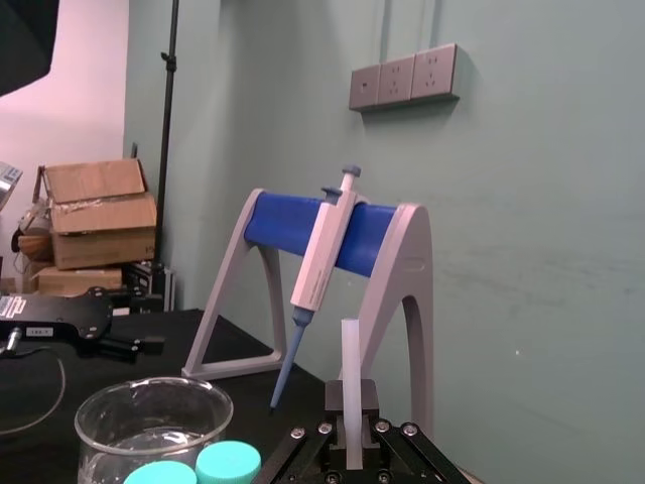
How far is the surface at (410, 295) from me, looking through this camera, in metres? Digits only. 0.352
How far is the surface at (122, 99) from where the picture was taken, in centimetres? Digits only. 240.9
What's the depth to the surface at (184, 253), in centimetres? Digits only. 168.6
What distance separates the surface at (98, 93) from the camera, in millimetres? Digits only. 2321
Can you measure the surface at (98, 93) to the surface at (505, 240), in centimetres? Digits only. 250.3
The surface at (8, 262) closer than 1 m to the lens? No.
